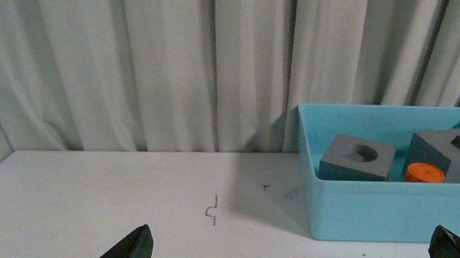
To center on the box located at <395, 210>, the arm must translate right.
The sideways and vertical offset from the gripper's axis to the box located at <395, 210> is 16.9 cm to the right and 20.1 cm down.
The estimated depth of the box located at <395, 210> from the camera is 42.6 cm.
